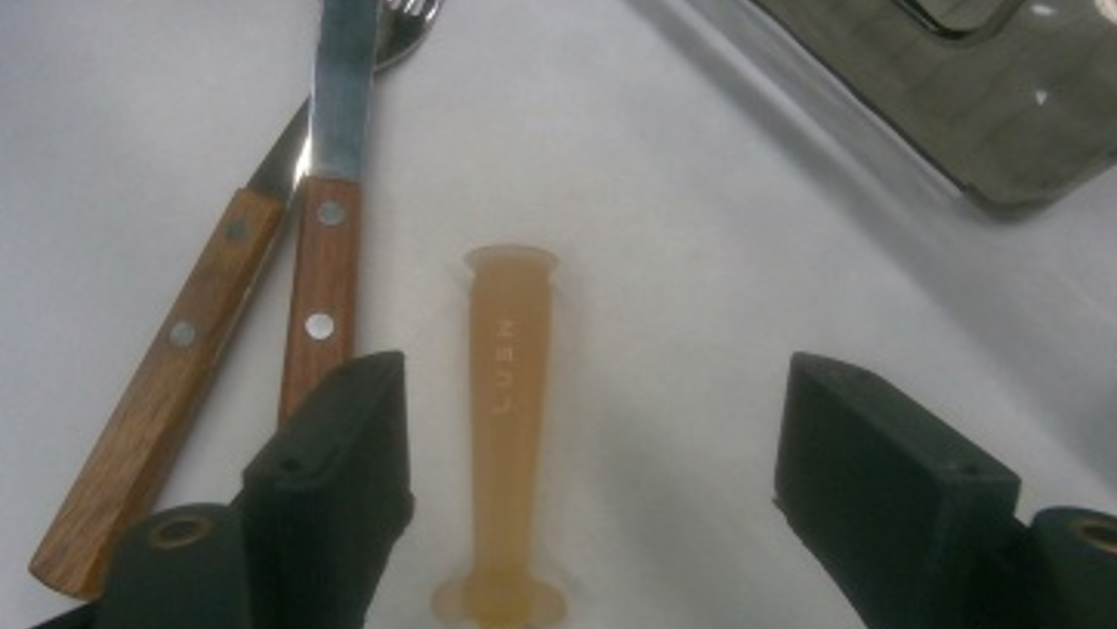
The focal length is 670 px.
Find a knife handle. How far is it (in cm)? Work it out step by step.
Location: (131, 457)
Opposite edges: (58, 591), (276, 200)
Apparent size = √((276 − 58)² + (591 − 200)²) = 448 px
Real size ≈ 9.7 cm
Distance from the camera = focal length × real size ÷ apparent size = 670 × 9.7 ÷ 448 = 14.5 cm
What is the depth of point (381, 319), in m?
0.161
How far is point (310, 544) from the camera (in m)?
0.068
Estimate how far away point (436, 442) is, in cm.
15.4
